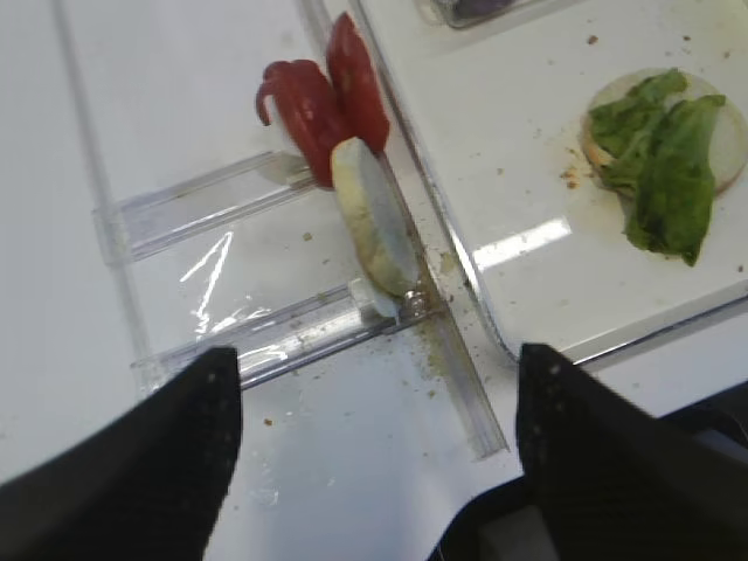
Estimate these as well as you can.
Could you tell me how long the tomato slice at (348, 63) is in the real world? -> It's 79 mm long.
